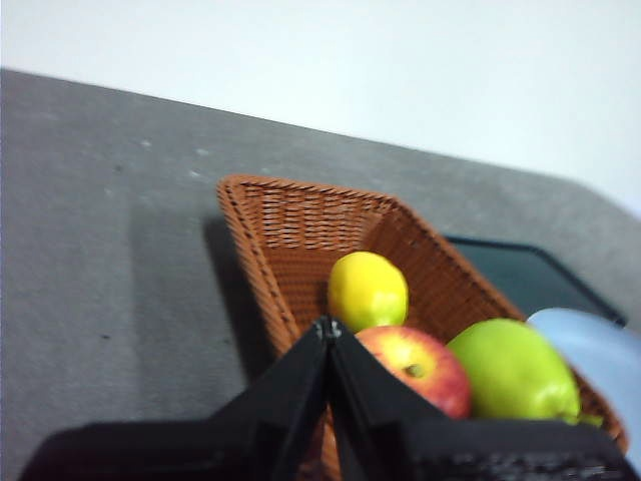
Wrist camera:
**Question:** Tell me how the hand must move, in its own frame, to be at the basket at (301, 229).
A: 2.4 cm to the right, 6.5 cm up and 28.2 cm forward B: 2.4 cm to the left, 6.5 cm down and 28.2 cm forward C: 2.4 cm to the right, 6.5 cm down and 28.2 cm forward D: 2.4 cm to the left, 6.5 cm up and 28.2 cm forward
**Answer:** B

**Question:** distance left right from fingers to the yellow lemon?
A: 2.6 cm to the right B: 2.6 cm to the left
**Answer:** A

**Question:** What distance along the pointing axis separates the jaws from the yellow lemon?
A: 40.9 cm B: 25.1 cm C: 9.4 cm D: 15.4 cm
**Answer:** D

